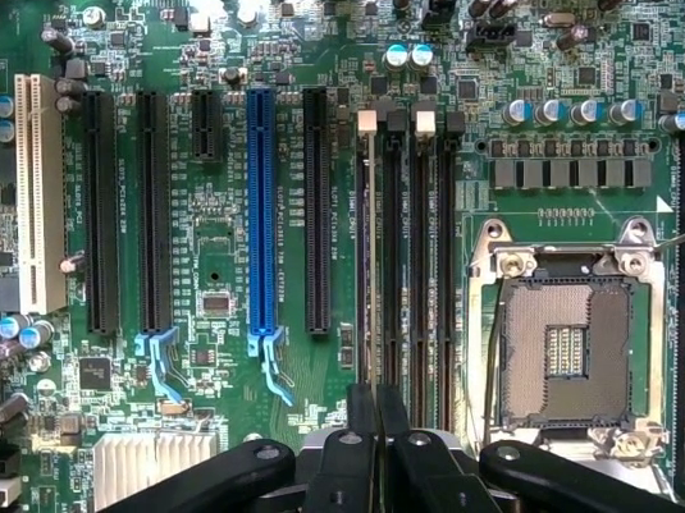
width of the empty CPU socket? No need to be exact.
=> 5 cm
